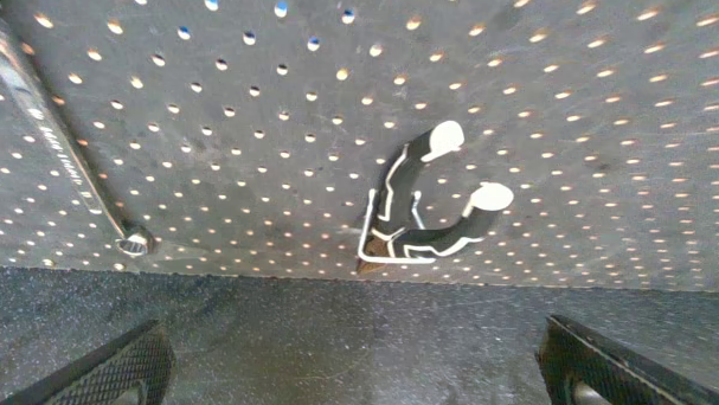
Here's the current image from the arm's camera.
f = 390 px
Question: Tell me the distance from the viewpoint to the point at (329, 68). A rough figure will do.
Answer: approx. 16 centimeters

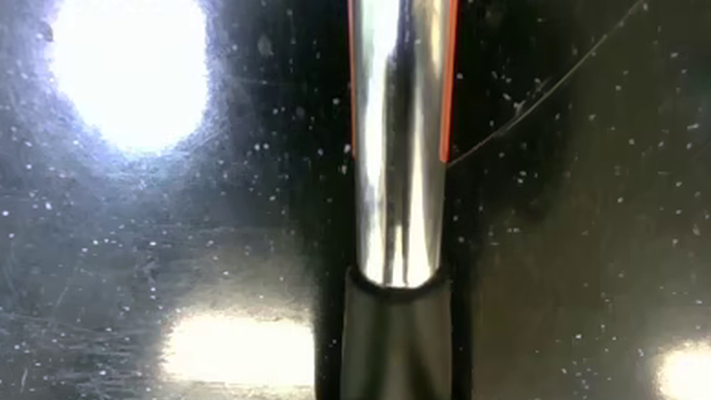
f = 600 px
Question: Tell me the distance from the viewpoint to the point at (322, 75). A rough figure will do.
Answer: approx. 7 centimeters

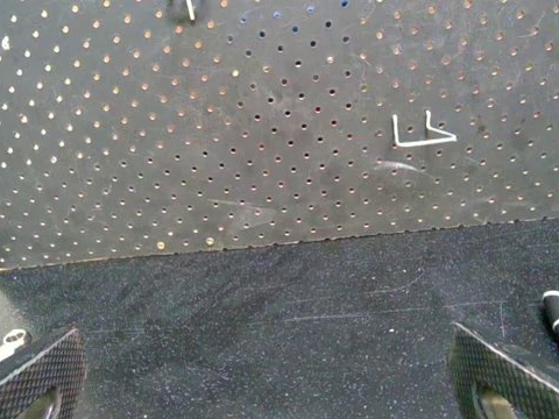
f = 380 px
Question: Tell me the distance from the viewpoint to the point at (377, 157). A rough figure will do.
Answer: approx. 35 centimeters

